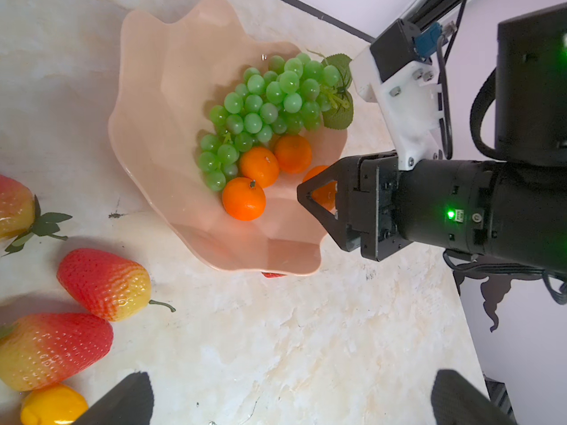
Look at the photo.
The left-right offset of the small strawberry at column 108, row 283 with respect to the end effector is 12 cm to the left.
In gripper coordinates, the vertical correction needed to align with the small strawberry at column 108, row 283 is 4 cm down.
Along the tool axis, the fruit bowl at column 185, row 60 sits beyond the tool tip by 26 cm.
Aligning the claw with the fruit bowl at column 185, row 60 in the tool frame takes 10 cm to the left and 9 cm up.
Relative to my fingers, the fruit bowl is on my left.
